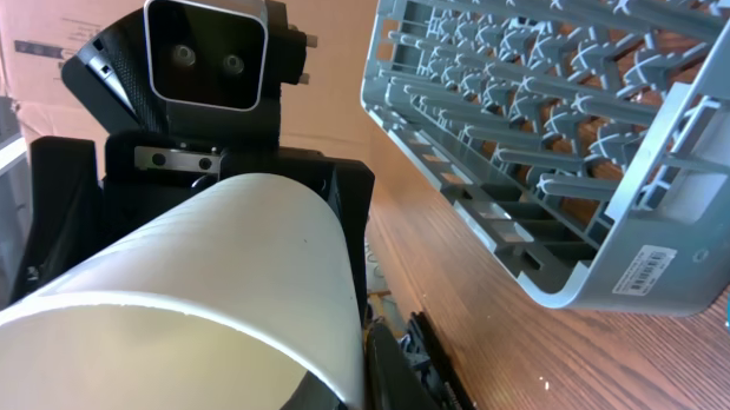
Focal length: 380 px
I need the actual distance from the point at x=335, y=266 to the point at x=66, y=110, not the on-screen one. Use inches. I get 31.3 in.
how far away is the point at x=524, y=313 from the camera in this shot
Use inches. It's about 15.0 in away.
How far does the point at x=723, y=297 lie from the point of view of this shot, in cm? 22.7 cm, roughly.
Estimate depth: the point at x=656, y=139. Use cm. It's 17.2 cm away.
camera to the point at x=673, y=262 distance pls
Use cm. It's about 20.4 cm away.
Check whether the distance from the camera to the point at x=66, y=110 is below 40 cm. no
